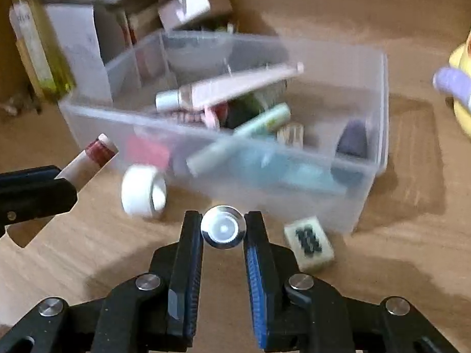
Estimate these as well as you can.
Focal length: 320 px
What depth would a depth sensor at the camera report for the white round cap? 11 cm
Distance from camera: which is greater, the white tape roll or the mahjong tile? the white tape roll
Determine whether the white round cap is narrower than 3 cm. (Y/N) Y
